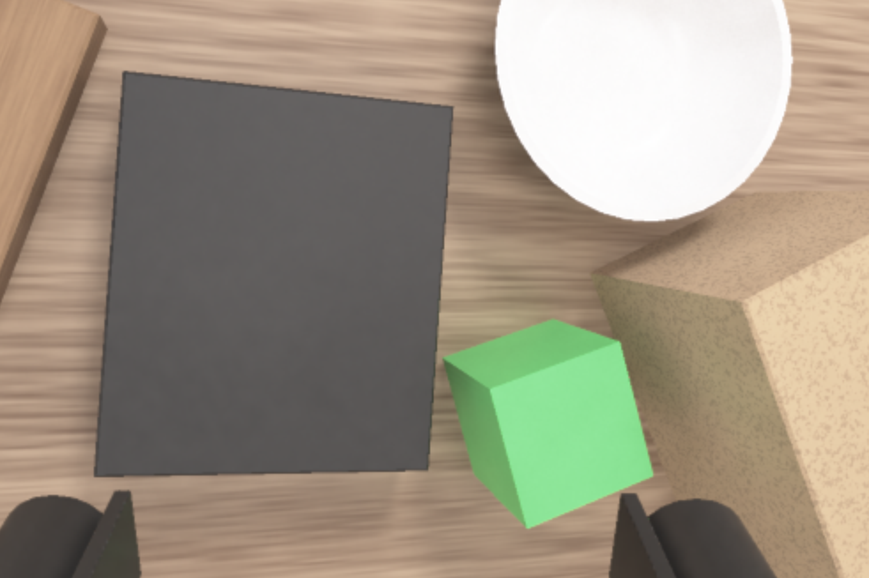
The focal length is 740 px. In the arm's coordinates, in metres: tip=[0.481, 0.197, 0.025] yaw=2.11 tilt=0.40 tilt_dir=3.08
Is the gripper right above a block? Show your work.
Block: pixel (549, 419)
Spot straight below the gripper: (283, 355)
Offset right in the picture ≈ 0.066 m
Offset up in the picture ≈ -0.016 m
Picture right, in the arm's axes = (cos(yaw), sin(yaw)) = (cos(2.11), sin(2.11)) = (-0.513, 0.858)
Picture up, in the arm's axes = (-sin(yaw), cos(yaw)) = (-0.858, -0.513)
Move = offset right × picture right + offset up × picture up = 0.066 × (-0.513, 0.858) + (-0.016) × (-0.858, -0.513) = (-0.020, 0.065) m
New position = tip + move = (0.481, 0.197) + (-0.020, 0.065) = (0.461, 0.262) m
Length of the move = √((-0.020)² + 0.065²) = 0.068 m
Lined up (within 0.02 m)? 0.068 ≥ 0.02, so no
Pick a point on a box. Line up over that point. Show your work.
Box: pixel (271, 281)
Spot straight below the gripper: (283, 355)
Offset right in the picture ≈ -0.004 m
Offset up in the picture ≈ 0.019 m
Picture right, in the arm's axes = (cos(yaw), sin(yaw)) = (cos(2.11), sin(2.11)) = (-0.513, 0.858)
Picture up, in the arm's axes = (-sin(yaw), cos(yaw)) = (-0.858, -0.513)
Move = offset right × picture right + offset up × picture up = -0.004 × (-0.513, 0.858) + 0.019 × (-0.858, -0.513) = (-0.014, -0.013) m
New position = tip + move = (0.481, 0.197) + (-0.014, -0.013) = (0.467, 0.184) m
Length of the move = √((-0.014)² + (-0.013)²) = 0.019 m
Lined up to begin with (within 0.02 m)? 0.019 < 0.02, so yes
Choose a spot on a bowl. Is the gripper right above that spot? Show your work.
Bowl: pixel (643, 53)
Spot straight below the gripper: (283, 355)
Offset right in the picture ≈ 0.113 m
Offset up in the picture ≈ 0.086 m
Picture right, in the arm's axes = (cos(yaw), sin(yaw)) = (cos(2.11), sin(2.11)) = (-0.513, 0.858)
Picture up, in the arm's axes = (-sin(yaw), cos(yaw)) = (-0.858, -0.513)
Move = offset right × picture right + offset up × picture up = 0.113 × (-0.513, 0.858) + 0.086 × (-0.858, -0.513) = (-0.132, 0.053) m
New position = tip + move = (0.481, 0.197) + (-0.132, 0.053) = (0.349, 0.250) m
Length of the move = √((-0.132)² + 0.053²) = 0.142 m
Lined up (within 0.02 m)? 0.142 ≥ 0.02, so no
